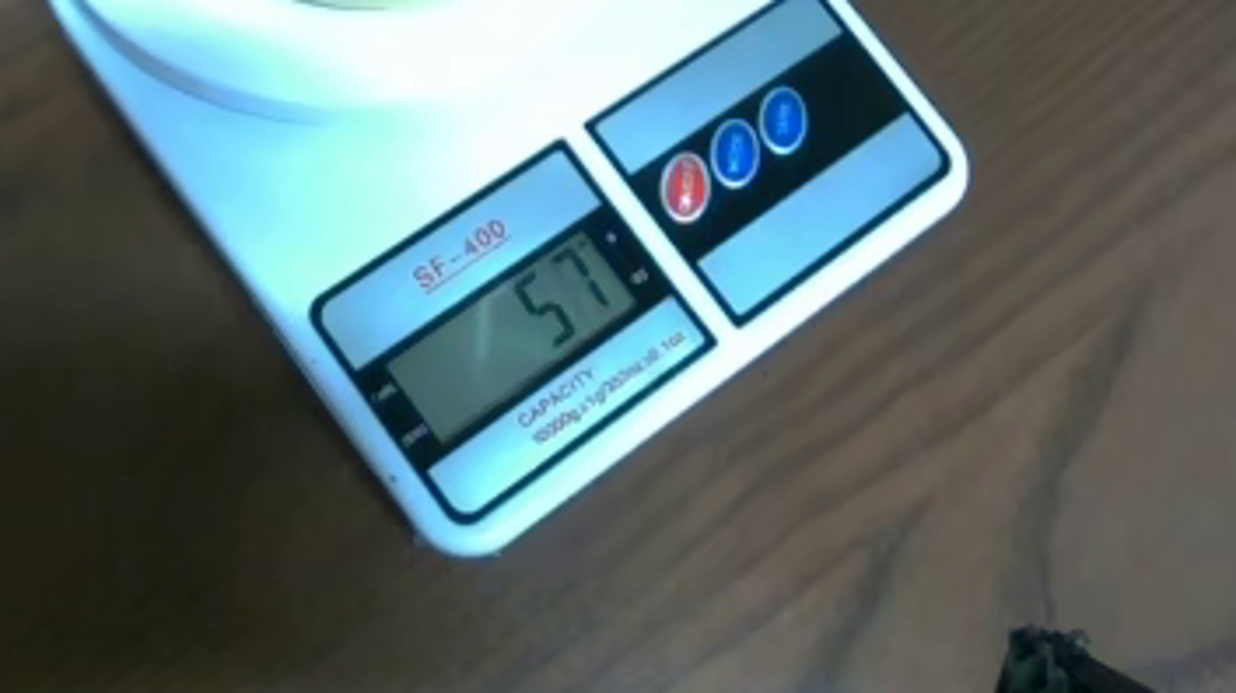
How wide should I open the fingers to get around the display? 2.0 centimetres
i need the depth for the scale 24.5 centimetres
Measure how far the scale at <540, 187> and the display at <547, 309> are from each other. 2.7 centimetres
Need to know how long the display is before moving on. 5.1 centimetres
